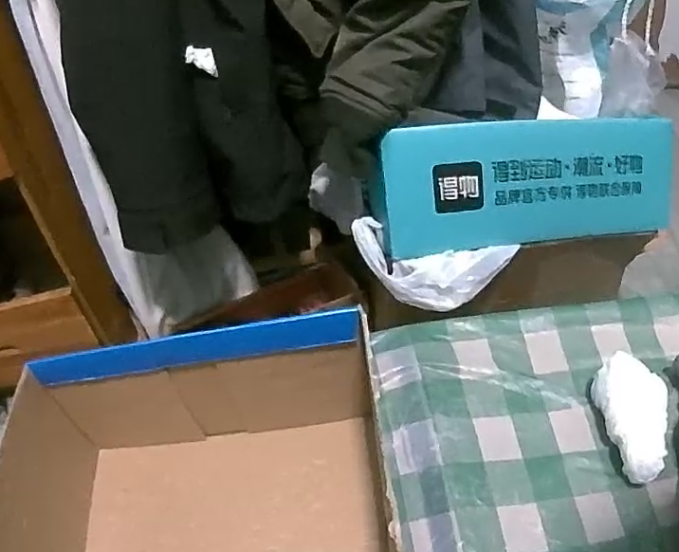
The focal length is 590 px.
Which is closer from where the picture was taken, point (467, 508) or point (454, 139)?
point (467, 508)

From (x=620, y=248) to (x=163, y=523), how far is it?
23.74 inches

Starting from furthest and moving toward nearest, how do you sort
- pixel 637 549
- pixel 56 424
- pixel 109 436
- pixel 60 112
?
pixel 60 112, pixel 109 436, pixel 56 424, pixel 637 549

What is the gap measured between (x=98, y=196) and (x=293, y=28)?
0.309 metres

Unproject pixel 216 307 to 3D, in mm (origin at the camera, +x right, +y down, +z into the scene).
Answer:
(-187, 46, 877)

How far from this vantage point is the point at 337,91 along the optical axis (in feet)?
1.833

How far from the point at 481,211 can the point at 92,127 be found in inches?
16.19

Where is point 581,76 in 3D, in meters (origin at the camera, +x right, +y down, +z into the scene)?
(0.268, -0.236, 0.592)

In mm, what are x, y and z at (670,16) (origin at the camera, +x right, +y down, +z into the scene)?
(1010, -862, 1474)

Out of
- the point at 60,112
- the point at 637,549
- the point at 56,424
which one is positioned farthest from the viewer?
the point at 60,112

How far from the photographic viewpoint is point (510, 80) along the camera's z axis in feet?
1.894

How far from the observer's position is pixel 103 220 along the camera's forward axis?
0.695 metres

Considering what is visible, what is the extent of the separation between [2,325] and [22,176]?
28.4 cm

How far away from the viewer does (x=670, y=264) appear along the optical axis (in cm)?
103.4

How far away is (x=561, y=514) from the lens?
0.339 meters

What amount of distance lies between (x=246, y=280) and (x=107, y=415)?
0.547 metres

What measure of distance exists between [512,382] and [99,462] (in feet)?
1.058

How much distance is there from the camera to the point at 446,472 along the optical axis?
0.358 meters

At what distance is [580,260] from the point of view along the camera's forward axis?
66.1 cm

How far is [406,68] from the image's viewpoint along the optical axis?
1.734 feet

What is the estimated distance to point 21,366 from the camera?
2.863 ft

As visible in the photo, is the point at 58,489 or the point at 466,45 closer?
the point at 58,489

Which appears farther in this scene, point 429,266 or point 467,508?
point 429,266
